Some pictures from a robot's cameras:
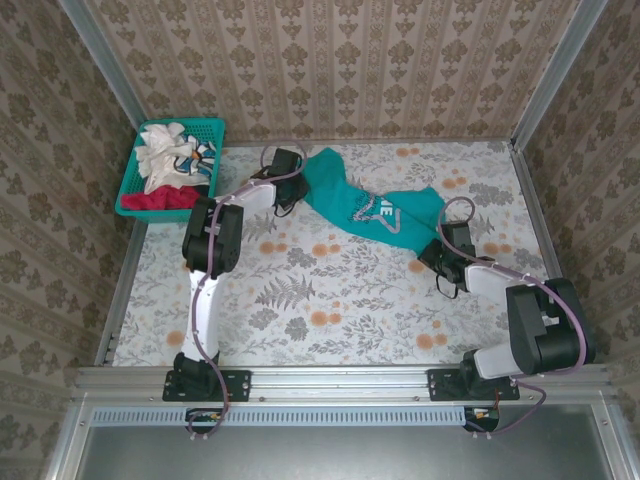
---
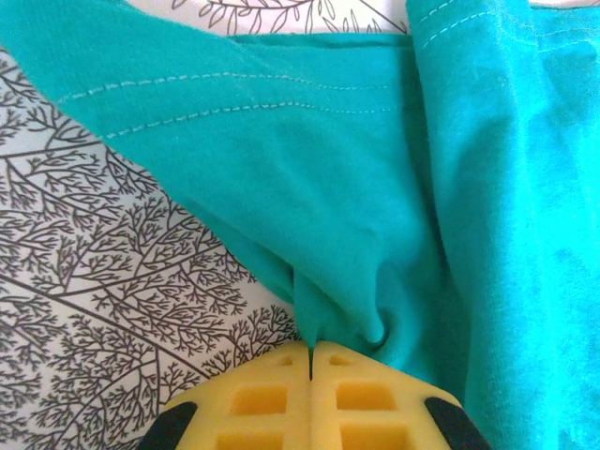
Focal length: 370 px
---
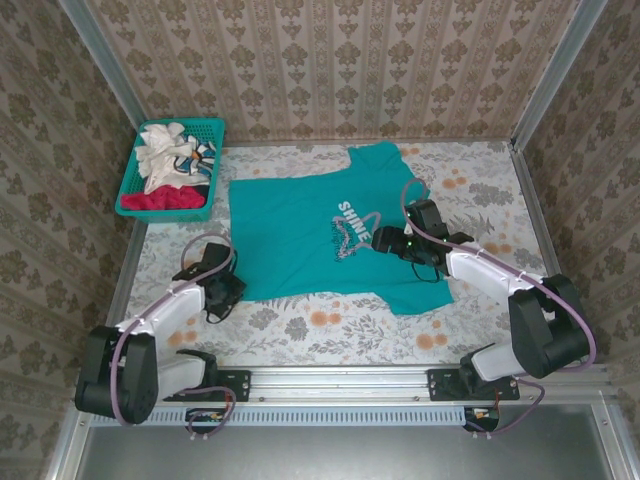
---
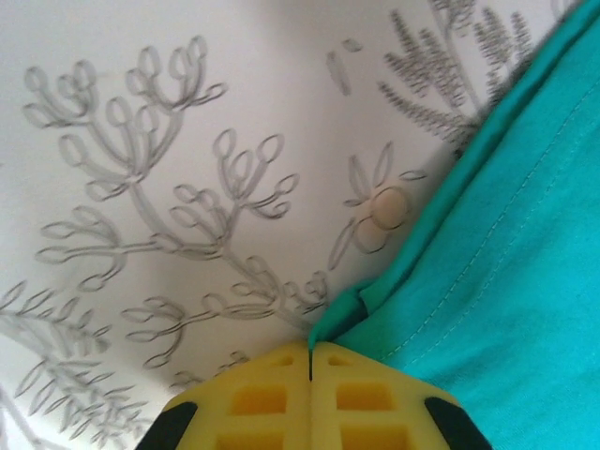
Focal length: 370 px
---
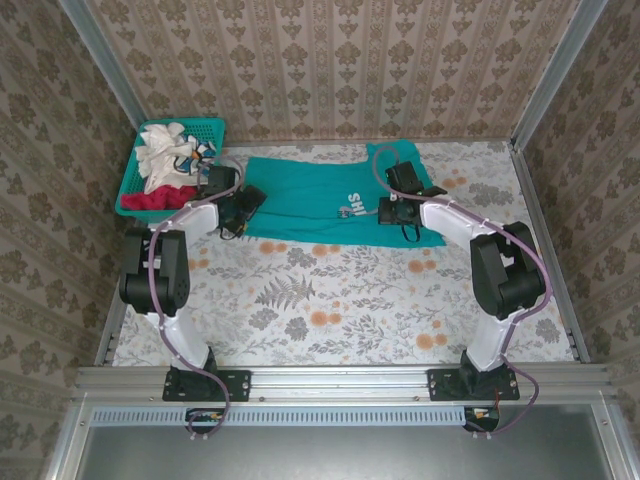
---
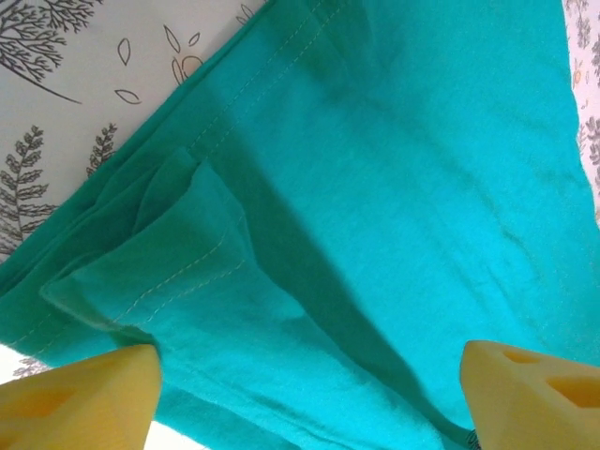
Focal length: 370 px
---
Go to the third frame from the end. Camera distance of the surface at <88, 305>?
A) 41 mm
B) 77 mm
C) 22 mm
B)
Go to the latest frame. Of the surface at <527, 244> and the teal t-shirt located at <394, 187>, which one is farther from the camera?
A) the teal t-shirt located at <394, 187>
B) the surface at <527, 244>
B)
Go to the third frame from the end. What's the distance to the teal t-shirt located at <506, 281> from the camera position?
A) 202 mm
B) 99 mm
B)
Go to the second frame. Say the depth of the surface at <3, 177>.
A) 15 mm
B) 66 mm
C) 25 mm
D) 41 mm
B)
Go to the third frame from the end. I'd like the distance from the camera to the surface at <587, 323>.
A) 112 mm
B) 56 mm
A)
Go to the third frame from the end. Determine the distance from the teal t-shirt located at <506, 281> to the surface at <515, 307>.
10 mm
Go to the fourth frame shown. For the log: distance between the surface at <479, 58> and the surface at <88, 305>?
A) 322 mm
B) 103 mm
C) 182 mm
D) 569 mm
B)
